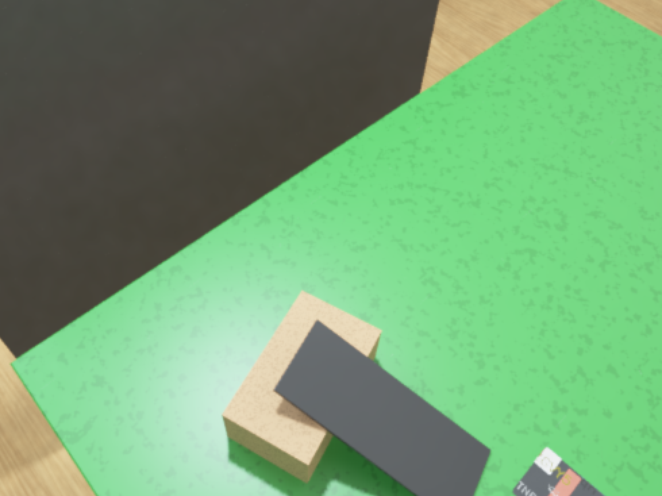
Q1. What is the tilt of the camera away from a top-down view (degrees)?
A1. roughly 34°

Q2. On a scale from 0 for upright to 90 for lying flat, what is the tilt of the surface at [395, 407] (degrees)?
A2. roughly 66°

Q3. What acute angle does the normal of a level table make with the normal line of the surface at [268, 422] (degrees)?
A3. roughly 0°

